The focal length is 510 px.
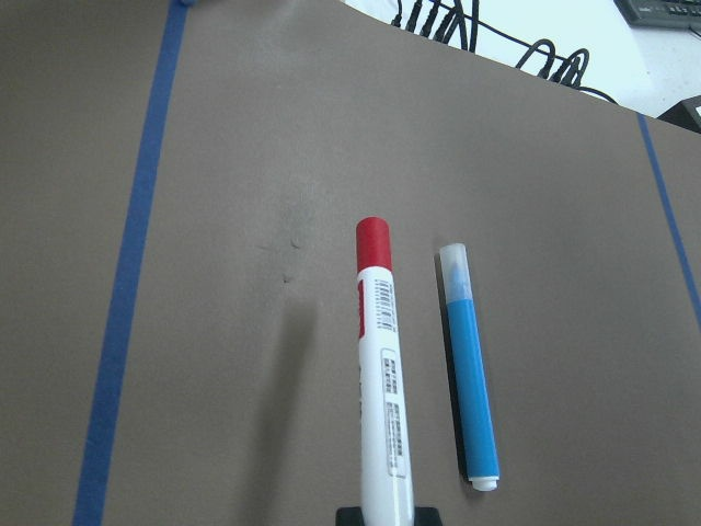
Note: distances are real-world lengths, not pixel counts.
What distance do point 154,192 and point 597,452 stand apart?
10.49 inches

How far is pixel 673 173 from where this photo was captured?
421mm

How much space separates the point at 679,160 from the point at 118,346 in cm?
45.7

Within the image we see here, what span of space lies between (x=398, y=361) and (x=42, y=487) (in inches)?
5.33

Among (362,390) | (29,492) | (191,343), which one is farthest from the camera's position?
(191,343)

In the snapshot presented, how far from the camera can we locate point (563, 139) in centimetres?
38.3

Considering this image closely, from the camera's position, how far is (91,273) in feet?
0.708

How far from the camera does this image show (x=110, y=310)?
212mm

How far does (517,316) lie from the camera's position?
0.294 meters

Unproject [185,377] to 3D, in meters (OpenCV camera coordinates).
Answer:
(-0.069, 0.047, 0.212)

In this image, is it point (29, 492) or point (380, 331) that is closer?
point (380, 331)

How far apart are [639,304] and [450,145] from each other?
0.538 feet

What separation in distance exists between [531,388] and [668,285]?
159mm

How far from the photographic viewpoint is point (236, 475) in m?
0.203

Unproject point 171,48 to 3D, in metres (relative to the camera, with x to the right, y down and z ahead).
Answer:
(-0.099, -0.120, 0.281)

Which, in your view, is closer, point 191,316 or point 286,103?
point 191,316

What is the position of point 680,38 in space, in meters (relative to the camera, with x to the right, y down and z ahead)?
(0.510, -0.350, 0.780)

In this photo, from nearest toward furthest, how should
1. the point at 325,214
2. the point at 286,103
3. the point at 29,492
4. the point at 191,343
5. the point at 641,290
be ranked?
the point at 29,492 → the point at 191,343 → the point at 325,214 → the point at 286,103 → the point at 641,290

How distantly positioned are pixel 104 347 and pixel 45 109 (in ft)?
0.396

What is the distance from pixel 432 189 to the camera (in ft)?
1.021

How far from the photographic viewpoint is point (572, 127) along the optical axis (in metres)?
0.394

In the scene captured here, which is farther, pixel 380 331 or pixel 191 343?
pixel 191 343

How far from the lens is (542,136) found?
0.375 m
